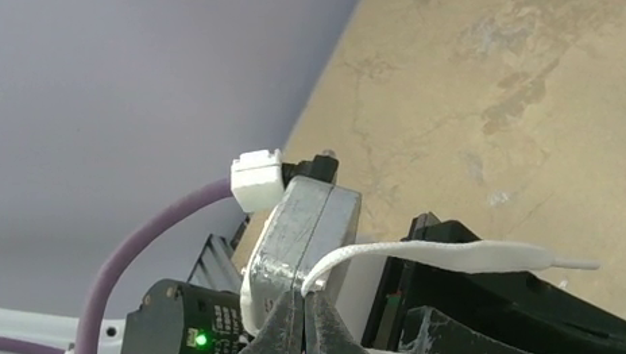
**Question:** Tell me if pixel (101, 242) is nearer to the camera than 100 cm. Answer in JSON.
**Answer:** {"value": true}

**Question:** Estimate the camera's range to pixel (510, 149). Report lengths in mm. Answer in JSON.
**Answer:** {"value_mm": 444}

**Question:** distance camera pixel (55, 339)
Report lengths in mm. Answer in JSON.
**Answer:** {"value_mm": 301}

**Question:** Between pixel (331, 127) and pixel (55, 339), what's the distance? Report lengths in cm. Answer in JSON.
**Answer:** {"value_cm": 41}

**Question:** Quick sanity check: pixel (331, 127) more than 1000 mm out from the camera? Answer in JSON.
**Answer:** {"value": false}

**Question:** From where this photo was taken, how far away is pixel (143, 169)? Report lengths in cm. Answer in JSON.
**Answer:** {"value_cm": 72}

